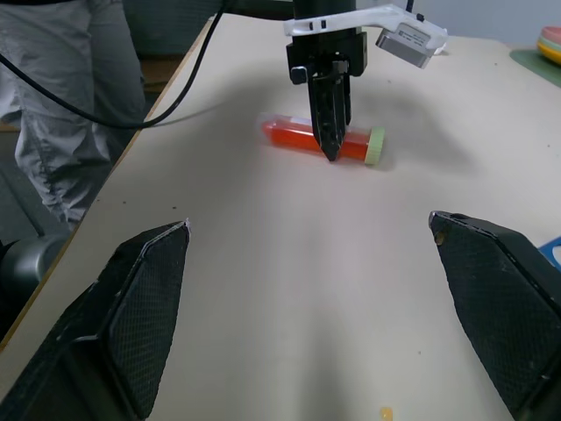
**Question:** how far apart the surface at (544, 346) and the surface at (304, 155)
I need it in cm. No need to be exact. Digits only.
**Answer:** 26

**Question:** Depth check: is the surface at (351, 150) in front of the surface at (394, 32) from the camera's point of view? Return a boolean.
**Answer:** false

**Question:** Can you estimate how far the surface at (423, 63) is from the surface at (394, 32) in cm? No need to be exact. Digits only.
**Answer:** 3

**Question:** Give me the direct distance from the surface at (86, 35) to the surface at (327, 376). I need it in cm. No need to be exact. Digits only.
**Answer:** 87

